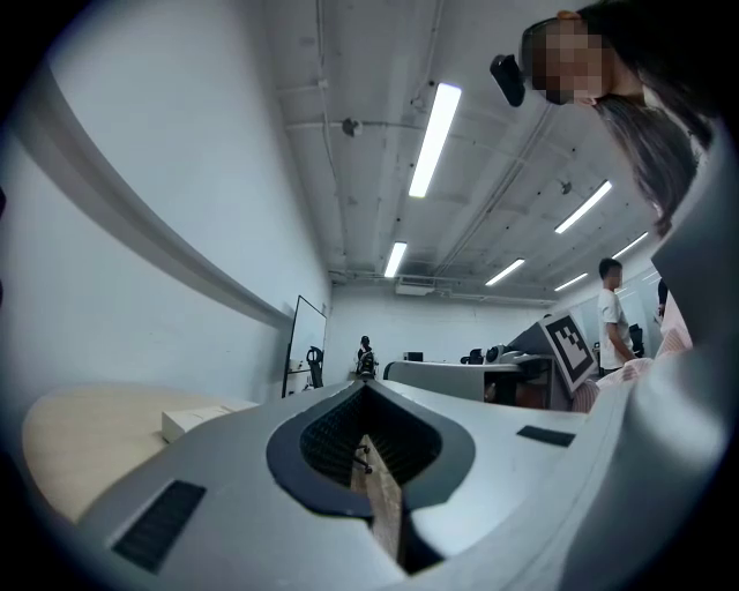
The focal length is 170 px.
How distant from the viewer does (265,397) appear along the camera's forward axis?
164.3cm

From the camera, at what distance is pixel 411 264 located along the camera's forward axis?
14.334 ft

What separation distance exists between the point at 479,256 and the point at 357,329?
3.81 m

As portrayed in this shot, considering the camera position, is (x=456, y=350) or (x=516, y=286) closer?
(x=456, y=350)

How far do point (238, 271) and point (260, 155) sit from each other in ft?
3.20

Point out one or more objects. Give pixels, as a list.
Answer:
- box (198,419)

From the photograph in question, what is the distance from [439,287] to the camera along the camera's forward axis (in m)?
4.60

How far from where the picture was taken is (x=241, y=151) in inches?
33.44

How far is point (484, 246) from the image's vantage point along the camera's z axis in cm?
374.2

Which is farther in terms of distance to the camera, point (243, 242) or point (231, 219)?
point (243, 242)

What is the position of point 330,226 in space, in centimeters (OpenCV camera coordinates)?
(-63.5, -113.0, 286.7)

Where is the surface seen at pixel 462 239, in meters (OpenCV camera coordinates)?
(1.976, -1.098, 3.286)

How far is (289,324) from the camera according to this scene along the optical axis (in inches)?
94.10

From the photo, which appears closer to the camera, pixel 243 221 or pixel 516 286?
pixel 243 221

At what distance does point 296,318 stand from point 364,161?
2.14 meters

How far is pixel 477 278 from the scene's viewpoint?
4689mm

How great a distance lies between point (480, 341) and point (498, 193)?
404.2 cm

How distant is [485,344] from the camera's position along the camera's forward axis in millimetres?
4482
